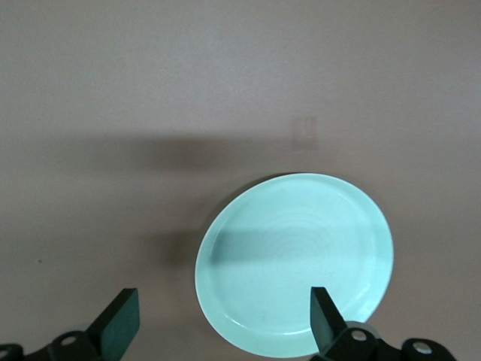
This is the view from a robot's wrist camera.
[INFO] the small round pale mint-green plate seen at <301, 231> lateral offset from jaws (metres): right: 0.065
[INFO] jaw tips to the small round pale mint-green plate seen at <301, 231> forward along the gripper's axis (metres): 0.110
